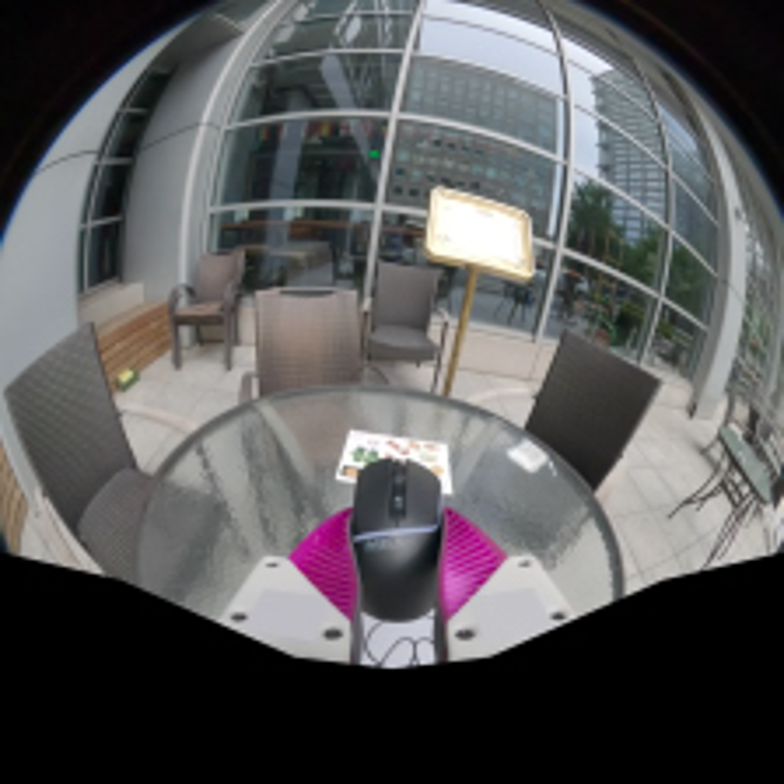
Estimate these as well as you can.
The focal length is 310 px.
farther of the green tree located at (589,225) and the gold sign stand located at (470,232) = the green tree
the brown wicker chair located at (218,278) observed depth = 243.5 centimeters
